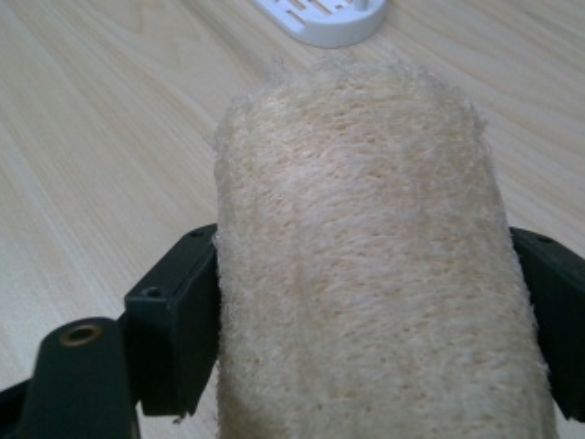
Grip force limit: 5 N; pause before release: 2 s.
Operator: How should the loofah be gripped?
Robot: Hold it by its sides with gentle, even pressure so the fibers aren't crushed.
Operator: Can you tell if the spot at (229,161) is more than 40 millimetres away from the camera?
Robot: Yes.
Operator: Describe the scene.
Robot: A rough, tan, fibrous loofah sits between the black jaws of a gripper. Below it is a pale wood-grain surface. Part of a white slotted plastic item shows at the top edge.
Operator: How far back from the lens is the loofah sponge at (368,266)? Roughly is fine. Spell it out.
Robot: Sixty-four millimetres.
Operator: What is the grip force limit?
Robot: 5 N
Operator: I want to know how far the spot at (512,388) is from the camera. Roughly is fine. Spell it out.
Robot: Fifty-eight millimetres.
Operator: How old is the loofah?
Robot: The photo can't show that.
